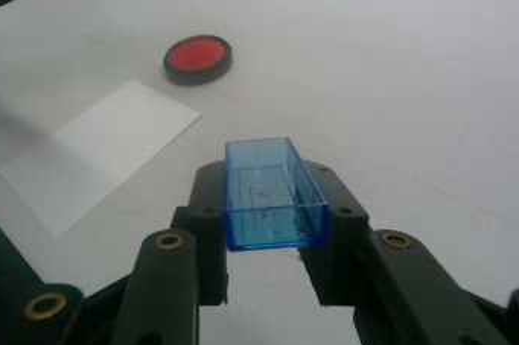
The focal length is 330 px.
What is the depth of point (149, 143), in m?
0.275
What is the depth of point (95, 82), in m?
0.342
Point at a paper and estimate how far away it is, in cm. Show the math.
Pixel: (99, 149)
Edges: (27, 204), (160, 93)
Apparent span = √((160 − 27)² + (204 − 93)²) = 173 px
True span ≈ 14.7 cm
Distance from the camera = focal length × true span ÷ apparent span = 330 × 14.7 ÷ 173 = 28.0 cm
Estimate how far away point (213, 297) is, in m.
0.079
